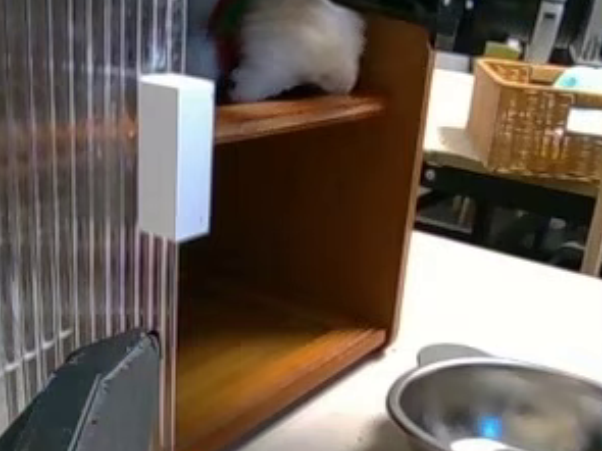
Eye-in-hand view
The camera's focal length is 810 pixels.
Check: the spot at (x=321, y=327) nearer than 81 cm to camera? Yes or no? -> Yes
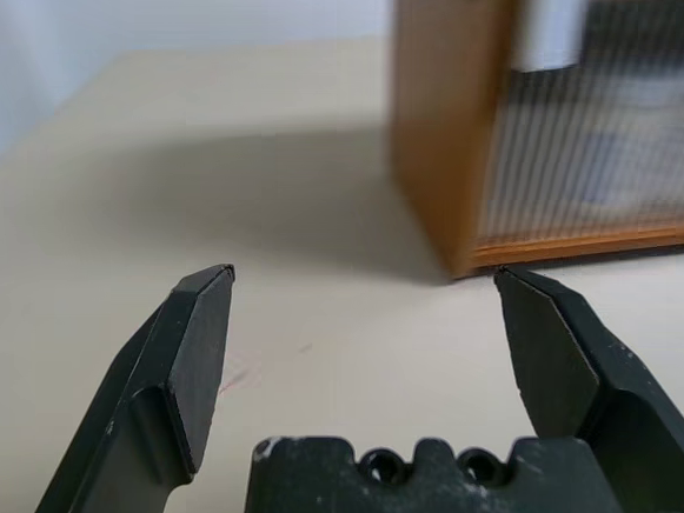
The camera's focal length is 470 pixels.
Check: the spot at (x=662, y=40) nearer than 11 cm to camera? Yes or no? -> No
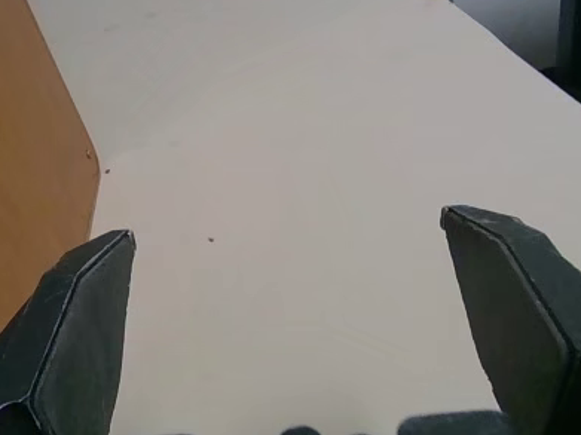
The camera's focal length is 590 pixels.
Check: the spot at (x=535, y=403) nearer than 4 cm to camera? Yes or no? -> No
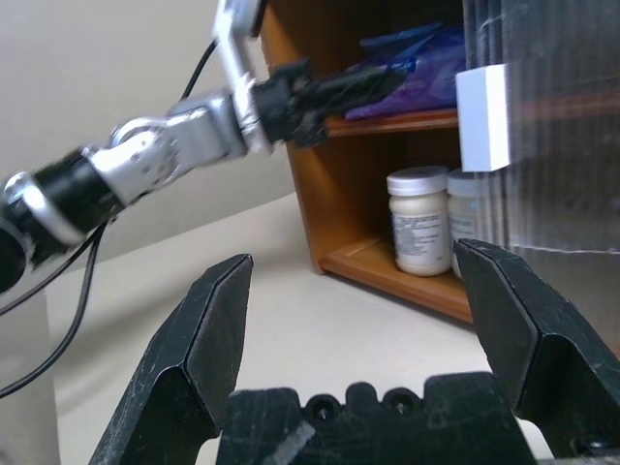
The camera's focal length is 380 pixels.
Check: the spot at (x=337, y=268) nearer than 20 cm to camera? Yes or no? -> No
